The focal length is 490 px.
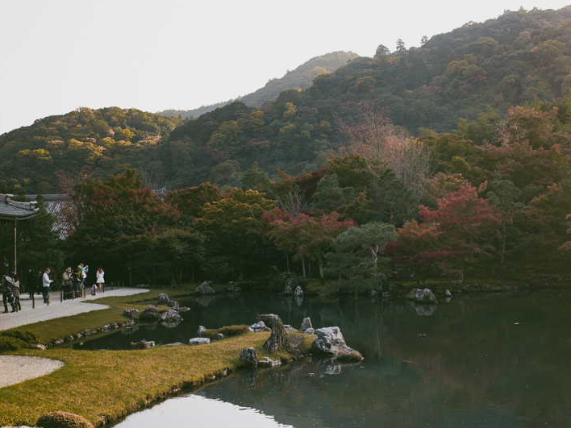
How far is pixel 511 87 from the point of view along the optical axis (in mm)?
55400

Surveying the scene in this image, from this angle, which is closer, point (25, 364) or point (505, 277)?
point (25, 364)

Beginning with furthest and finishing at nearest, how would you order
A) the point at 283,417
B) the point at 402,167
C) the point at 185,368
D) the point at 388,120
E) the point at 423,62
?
the point at 423,62 > the point at 388,120 > the point at 402,167 > the point at 185,368 > the point at 283,417

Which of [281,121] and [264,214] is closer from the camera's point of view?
[264,214]

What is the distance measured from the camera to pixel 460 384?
35.2 ft

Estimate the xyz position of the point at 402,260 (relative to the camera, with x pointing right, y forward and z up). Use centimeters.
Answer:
(621, 2706, -252)

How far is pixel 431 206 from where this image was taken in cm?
3210

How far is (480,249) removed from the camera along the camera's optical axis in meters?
26.8

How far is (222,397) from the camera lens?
383 inches

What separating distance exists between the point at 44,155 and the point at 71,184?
1487 centimetres

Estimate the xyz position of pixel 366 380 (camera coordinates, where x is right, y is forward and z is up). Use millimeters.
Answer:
(1800, 11190, -3722)

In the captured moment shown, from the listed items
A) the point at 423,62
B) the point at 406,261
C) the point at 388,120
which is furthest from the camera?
the point at 423,62

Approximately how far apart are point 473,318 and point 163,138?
49.9 metres

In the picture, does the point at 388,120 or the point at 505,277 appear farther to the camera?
the point at 388,120

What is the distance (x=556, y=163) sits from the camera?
32720 millimetres

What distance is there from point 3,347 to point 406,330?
12479mm

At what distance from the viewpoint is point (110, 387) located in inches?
360

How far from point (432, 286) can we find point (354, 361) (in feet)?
48.6

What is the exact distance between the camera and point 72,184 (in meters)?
36.5

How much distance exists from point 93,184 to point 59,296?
34.5ft

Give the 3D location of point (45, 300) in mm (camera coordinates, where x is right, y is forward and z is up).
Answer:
(-9894, 19675, -3559)

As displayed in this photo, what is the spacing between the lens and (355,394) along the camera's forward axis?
1006 centimetres

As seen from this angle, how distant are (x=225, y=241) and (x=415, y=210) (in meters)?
12.0
